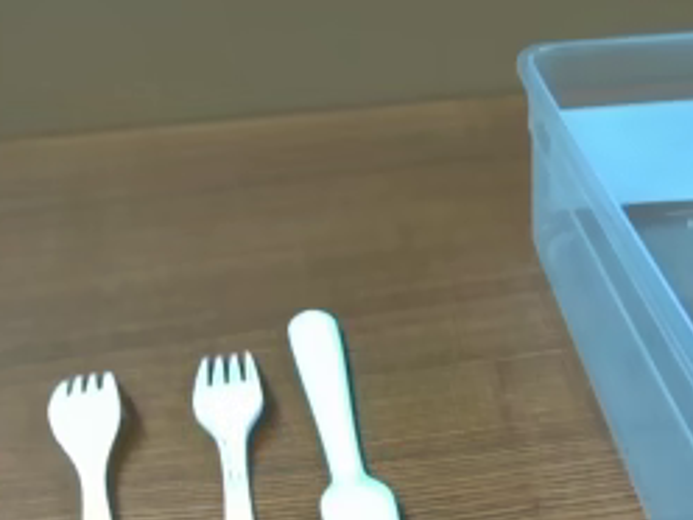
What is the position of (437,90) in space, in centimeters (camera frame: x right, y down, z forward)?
(6.4, -11.9, 63.2)

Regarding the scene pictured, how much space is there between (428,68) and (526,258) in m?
0.213

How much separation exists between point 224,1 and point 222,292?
0.228 m

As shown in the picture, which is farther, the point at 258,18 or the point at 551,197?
the point at 258,18

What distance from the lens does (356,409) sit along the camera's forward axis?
37.2 cm

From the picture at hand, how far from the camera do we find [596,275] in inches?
13.13

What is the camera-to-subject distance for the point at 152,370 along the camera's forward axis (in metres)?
0.401

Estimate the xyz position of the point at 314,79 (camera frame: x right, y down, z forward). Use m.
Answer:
(-0.022, -0.124, 0.619)

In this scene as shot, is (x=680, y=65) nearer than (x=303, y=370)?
No

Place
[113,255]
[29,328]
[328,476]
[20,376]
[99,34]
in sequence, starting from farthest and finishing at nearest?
1. [99,34]
2. [113,255]
3. [29,328]
4. [20,376]
5. [328,476]

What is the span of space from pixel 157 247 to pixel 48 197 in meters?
0.103

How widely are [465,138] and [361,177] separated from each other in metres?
0.081

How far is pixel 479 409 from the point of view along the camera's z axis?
36.7 centimetres

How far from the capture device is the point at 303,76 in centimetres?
61.7

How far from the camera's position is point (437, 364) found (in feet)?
1.287

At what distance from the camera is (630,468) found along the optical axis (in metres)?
0.330

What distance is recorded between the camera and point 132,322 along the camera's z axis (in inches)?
17.05

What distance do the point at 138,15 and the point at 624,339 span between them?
0.404 m

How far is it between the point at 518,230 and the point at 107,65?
301 mm

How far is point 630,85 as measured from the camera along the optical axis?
1.425ft

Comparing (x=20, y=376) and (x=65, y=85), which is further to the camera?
(x=65, y=85)

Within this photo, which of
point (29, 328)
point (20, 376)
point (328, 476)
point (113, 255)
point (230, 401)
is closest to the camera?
point (328, 476)

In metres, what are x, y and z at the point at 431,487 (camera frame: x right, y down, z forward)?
(0.031, 0.083, 0.334)
